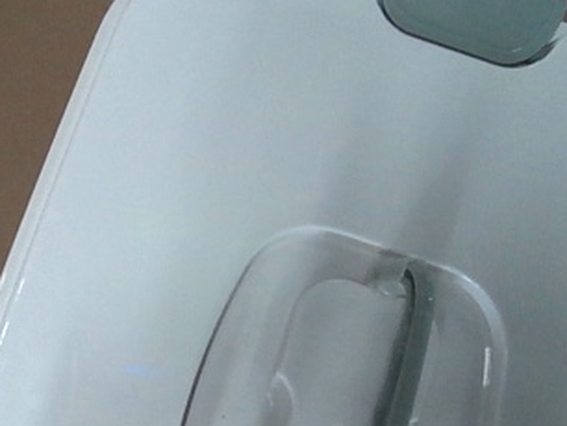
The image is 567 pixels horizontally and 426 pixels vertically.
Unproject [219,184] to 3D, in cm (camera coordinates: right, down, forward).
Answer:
(-2.2, -1.0, 24.6)

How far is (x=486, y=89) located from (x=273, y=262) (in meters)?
0.099

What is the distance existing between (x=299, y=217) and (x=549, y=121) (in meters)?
0.097

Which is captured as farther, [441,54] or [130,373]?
[441,54]

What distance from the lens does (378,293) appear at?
0.814ft

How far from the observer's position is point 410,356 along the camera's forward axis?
0.805 ft

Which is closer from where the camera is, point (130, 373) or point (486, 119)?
point (130, 373)

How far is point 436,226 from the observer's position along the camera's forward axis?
0.256m

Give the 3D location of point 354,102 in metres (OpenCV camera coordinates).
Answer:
(0.024, -0.038, 0.260)

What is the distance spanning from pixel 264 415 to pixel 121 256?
0.071 m

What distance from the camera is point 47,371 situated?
222mm

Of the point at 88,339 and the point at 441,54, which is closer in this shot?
the point at 88,339

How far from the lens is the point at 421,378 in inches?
9.62

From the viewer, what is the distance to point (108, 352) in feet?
0.745

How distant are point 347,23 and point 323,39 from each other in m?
0.011

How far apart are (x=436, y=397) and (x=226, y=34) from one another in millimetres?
144

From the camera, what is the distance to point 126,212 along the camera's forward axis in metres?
0.238

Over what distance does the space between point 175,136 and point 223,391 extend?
88 mm

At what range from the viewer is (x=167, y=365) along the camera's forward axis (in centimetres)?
22.9

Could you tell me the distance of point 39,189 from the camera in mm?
234

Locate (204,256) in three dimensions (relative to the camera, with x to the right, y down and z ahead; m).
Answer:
(-0.027, 0.015, 0.240)
